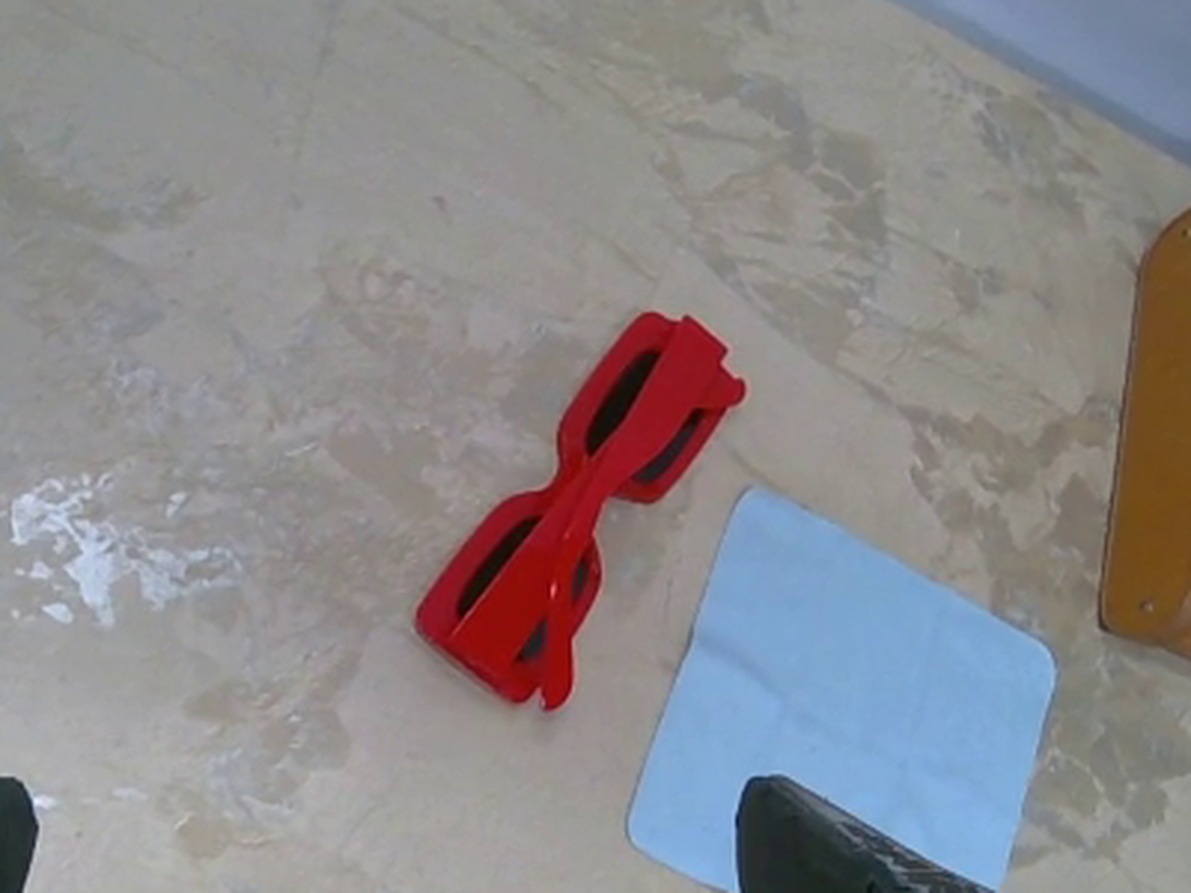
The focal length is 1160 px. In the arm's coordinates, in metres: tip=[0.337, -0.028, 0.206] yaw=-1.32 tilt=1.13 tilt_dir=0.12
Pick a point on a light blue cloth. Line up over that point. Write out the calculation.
Light blue cloth: at (841, 674)
Where the gripper would land: (216, 878)
Error right in the image: about 0.207 m
Error up in the image: about 0.072 m
Image right, in the arm's axes = (cos(yaw), sin(yaw)) = (cos(-1.32), sin(-1.32)) = (0.248, -0.969)
Image up, in the arm's axes = (-sin(yaw), cos(yaw)) = (0.969, 0.248)
Move = error right * image right + error up * image up = 0.207 * (0.248, -0.969) + 0.072 * (0.969, 0.248) = (0.121, -0.183) m
Target = tip + move = (0.337, -0.028) + (0.121, -0.183) = (0.458, -0.211) m
Distance to move = sqrt(0.121^2 + (-0.183)^2) = 0.219 m
Lined up before moving (within 0.02 m)? 0.219 >= 0.02, so no
